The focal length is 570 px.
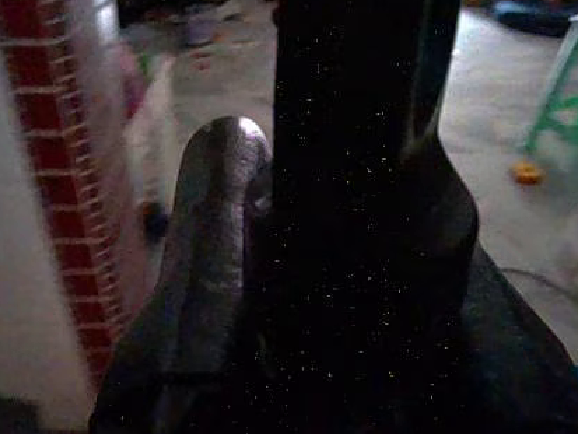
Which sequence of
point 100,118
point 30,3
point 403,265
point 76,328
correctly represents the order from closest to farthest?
point 403,265
point 30,3
point 100,118
point 76,328

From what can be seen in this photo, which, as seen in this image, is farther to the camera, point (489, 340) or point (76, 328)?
point (76, 328)

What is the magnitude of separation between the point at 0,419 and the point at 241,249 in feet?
3.234

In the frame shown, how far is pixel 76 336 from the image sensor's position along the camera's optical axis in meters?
0.799

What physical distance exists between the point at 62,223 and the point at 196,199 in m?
0.652

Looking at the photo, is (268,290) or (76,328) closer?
(268,290)

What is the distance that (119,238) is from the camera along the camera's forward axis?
2.496 feet

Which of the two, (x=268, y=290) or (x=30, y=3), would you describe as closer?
(x=268, y=290)

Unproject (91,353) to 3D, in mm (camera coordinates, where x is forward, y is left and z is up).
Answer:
(812, 278, -192)

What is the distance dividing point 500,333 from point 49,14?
0.573 meters

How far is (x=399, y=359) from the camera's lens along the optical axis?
0.062 m

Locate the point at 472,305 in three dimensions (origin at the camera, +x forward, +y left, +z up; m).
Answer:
(0.067, -0.021, -0.010)

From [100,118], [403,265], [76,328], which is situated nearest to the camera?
[403,265]

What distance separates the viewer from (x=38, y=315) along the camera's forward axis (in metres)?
0.786

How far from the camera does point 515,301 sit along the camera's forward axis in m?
0.068

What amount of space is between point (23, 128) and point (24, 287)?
250 millimetres

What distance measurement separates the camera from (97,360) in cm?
82.2

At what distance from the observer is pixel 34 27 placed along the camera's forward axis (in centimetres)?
53.8

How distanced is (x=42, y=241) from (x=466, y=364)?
716mm

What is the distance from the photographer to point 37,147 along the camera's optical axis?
24.30 inches

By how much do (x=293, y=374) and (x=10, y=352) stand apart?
2.935ft

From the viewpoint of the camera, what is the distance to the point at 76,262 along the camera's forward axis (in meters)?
0.713

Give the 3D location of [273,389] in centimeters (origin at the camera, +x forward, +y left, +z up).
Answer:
(6.6, 0.2, -2.0)
